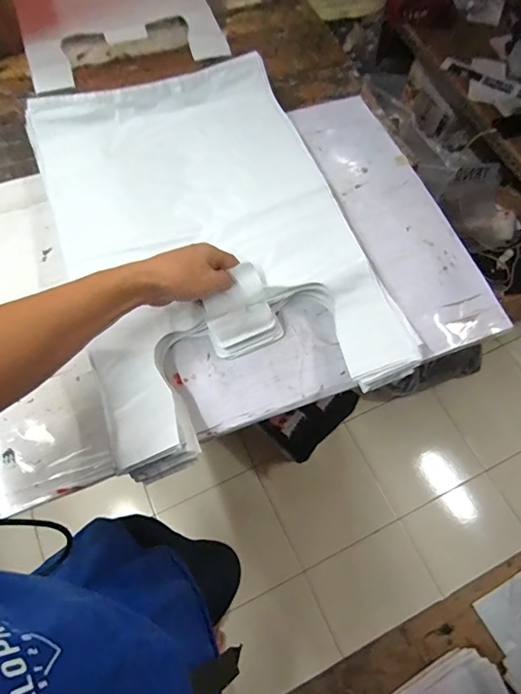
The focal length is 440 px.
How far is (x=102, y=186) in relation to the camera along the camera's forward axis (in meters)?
0.626

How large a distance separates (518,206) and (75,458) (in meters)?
1.591

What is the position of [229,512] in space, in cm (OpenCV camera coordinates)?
(-8.8, 46.7, 124.7)

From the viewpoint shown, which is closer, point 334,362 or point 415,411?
point 334,362

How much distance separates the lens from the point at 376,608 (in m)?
1.162

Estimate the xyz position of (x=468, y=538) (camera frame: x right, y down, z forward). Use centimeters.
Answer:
(57.8, 53.3, 123.2)

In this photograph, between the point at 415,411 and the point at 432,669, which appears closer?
the point at 432,669

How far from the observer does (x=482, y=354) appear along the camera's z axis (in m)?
1.467

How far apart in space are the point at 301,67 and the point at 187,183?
0.441 m

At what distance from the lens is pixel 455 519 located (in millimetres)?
1252

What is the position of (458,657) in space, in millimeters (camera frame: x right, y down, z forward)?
(478, 748, 1069)

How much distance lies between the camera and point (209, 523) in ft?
4.063

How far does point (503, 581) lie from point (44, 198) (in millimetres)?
1378

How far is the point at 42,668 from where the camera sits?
0.680 feet

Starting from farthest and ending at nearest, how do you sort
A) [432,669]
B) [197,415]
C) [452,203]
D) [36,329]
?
[452,203], [432,669], [197,415], [36,329]

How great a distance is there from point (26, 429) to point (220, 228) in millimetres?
341

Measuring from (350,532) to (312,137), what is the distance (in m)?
1.019

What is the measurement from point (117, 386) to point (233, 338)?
13.9cm

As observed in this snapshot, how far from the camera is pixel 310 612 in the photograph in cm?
116.2

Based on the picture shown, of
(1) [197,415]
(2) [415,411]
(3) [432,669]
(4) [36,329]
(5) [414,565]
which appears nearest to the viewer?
(4) [36,329]

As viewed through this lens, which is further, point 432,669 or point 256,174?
point 432,669

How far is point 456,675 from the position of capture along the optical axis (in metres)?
1.033

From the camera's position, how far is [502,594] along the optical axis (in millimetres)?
1160
